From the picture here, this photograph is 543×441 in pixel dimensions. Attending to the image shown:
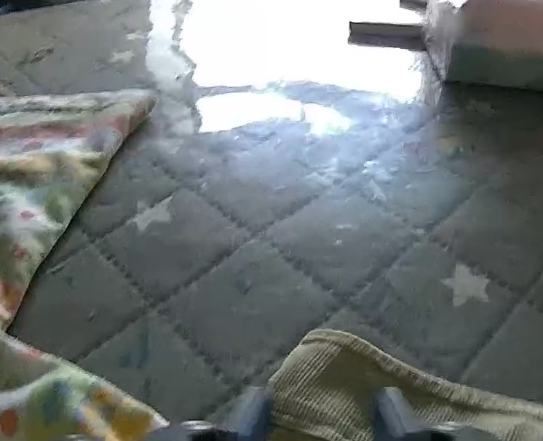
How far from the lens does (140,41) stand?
426mm

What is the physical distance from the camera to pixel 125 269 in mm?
221

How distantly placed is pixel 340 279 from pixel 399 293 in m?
0.024

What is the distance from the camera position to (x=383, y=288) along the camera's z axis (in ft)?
0.682

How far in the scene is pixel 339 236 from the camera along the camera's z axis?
23.3cm

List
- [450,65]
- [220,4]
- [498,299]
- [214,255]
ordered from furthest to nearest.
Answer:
[220,4]
[450,65]
[214,255]
[498,299]

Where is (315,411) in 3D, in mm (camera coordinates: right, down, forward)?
(12, 55, 149)

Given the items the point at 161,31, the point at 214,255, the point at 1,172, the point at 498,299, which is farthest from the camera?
the point at 161,31

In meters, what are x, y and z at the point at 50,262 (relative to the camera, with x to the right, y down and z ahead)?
(-0.099, 0.017, 0.227)

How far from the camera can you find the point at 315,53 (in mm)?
389

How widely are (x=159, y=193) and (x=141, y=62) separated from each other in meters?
0.172

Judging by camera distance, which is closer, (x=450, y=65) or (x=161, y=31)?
(x=450, y=65)

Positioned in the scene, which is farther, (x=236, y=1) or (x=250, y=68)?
(x=236, y=1)

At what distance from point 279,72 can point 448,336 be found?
234 mm

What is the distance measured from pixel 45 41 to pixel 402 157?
1.158 feet

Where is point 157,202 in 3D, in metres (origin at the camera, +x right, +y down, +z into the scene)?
(-0.054, -0.009, 0.255)

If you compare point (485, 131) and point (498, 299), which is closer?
point (498, 299)

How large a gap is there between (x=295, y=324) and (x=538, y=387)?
0.301 ft

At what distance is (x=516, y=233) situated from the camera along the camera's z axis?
0.758 feet

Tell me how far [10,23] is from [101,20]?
131 millimetres

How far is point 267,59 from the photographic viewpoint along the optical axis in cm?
38.1

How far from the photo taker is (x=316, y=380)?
156 mm

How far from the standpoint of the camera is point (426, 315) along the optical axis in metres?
0.196
